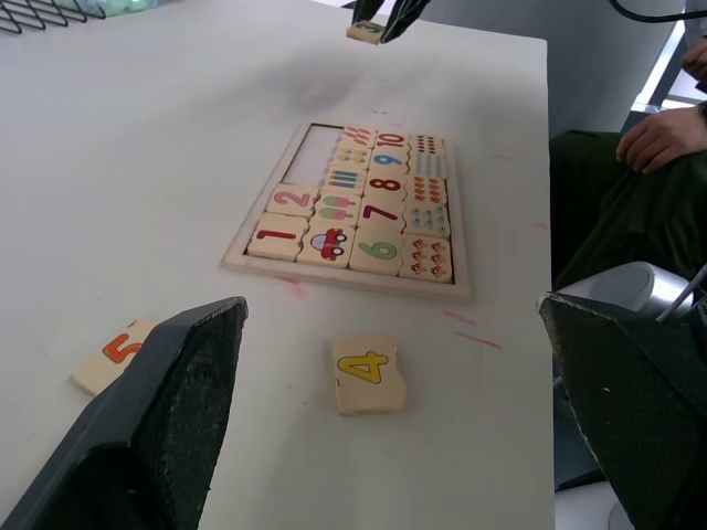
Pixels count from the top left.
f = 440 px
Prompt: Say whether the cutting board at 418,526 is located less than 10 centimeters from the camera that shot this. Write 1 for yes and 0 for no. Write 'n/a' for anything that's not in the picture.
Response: n/a

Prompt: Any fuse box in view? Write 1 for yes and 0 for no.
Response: 0

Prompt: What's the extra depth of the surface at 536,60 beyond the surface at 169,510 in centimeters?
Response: 57.1 centimeters

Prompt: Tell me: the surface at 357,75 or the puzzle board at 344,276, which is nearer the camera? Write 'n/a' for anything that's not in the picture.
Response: the puzzle board at 344,276

